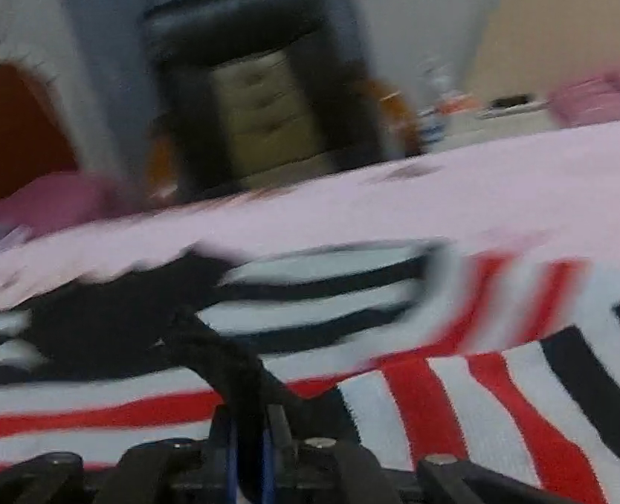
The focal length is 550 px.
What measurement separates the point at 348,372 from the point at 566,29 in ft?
5.173

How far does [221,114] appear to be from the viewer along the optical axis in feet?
4.411

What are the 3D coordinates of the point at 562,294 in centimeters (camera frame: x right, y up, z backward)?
(13.3, -2.0, -27.0)

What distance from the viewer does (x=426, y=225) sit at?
356 millimetres

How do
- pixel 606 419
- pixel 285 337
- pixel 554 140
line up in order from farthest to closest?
pixel 554 140 → pixel 285 337 → pixel 606 419

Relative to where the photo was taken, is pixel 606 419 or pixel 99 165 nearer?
pixel 606 419

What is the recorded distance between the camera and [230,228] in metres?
0.409

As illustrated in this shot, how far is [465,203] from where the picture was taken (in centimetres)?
37.1

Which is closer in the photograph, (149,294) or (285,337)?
(285,337)

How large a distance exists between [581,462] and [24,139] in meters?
1.849

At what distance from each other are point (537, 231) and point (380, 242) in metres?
0.099

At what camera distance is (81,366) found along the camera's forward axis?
30.7cm

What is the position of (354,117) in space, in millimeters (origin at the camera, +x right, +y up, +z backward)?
(120, 348, -1415)

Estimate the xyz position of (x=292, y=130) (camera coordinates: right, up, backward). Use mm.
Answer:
(-41, 308, -1387)

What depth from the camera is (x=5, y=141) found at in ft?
5.380

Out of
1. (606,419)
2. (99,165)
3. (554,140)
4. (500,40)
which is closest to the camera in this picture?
(606,419)

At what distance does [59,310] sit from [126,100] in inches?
51.86

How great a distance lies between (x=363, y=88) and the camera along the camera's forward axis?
1247mm

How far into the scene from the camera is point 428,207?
37.6 cm

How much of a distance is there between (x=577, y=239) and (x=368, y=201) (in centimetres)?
15.4

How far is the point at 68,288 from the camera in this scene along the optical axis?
15.19 inches

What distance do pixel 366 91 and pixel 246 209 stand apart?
0.878 meters
